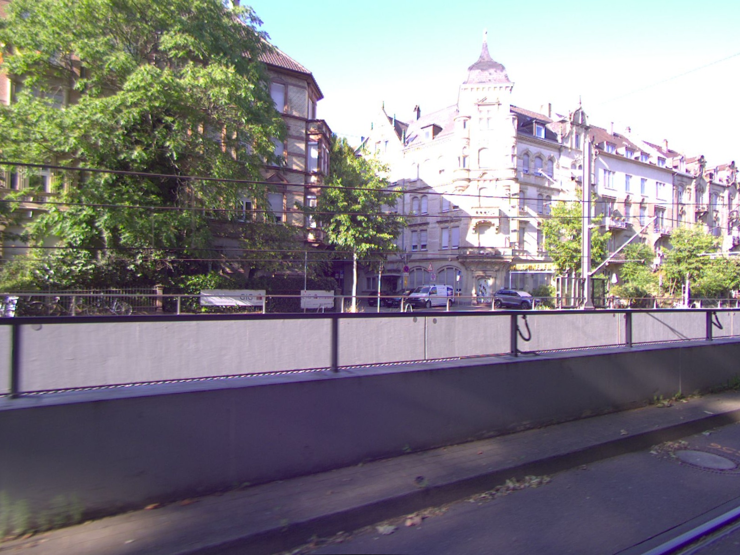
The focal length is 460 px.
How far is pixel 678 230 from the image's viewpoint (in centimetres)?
4158

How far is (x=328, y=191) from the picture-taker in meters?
21.4

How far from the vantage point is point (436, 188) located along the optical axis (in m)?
45.2

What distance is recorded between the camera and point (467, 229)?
140 feet

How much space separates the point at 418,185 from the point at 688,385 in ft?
139

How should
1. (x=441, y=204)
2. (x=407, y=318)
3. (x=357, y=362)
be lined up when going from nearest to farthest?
(x=357, y=362) → (x=407, y=318) → (x=441, y=204)

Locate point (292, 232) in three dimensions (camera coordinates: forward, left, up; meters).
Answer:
(29.10, 5.00, 2.76)

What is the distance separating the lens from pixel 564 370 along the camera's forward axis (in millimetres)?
4734

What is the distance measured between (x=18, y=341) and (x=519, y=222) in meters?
41.5

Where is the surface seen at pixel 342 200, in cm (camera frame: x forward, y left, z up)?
(2152, 128, 348)

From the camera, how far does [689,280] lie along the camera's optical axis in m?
51.2

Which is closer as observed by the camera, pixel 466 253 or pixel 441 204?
pixel 466 253

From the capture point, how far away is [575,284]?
18172 mm

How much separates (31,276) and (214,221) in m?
11.1

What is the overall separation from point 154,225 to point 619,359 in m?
19.8

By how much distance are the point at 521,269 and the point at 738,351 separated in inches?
1521

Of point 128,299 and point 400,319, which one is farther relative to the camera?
point 128,299

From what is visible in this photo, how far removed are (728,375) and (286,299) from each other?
21101mm

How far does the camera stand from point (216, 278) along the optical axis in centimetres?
2325

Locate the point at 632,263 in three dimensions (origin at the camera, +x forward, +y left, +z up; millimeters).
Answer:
(50454, -28750, 1409)

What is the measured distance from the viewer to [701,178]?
62228 mm

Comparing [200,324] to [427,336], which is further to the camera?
[427,336]

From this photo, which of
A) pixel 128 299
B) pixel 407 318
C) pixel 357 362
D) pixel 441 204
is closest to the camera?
pixel 357 362
